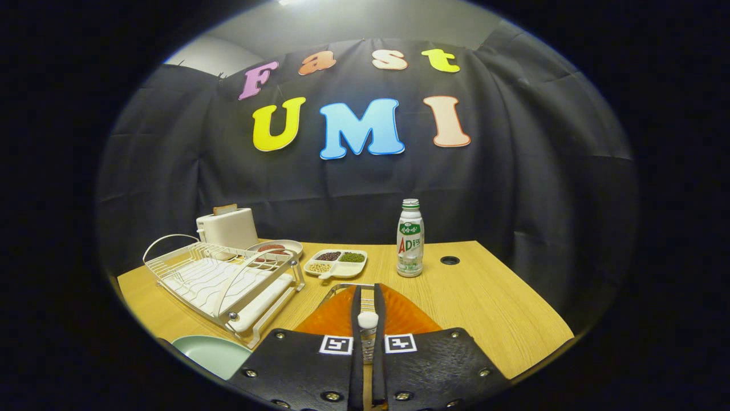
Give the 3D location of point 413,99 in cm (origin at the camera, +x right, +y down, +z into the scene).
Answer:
(19.2, -57.5, 66.2)

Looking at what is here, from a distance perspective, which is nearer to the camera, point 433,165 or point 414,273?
point 414,273

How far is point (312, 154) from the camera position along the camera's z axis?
28.71 inches

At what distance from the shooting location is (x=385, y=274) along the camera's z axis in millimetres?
433

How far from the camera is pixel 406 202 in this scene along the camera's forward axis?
39.7 cm

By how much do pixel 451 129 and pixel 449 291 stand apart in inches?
27.49

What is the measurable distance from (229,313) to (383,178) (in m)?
0.690

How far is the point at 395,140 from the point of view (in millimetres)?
699

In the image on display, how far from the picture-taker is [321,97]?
0.689 m

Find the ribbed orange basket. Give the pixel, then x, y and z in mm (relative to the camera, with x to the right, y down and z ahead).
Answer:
(336, 317), at (-20, 70, 93)

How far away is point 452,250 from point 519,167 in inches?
20.06

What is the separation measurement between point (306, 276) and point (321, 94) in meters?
0.862

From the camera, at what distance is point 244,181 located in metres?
0.752

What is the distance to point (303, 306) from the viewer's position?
285 mm

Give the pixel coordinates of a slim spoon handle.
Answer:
(368, 331)

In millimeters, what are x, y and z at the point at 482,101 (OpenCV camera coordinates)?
(528, -600, 606)

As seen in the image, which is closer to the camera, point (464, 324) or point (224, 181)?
point (464, 324)

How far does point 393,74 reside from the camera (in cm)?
65.0

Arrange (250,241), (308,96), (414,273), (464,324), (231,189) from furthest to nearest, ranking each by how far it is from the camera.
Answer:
(231,189), (308,96), (250,241), (414,273), (464,324)
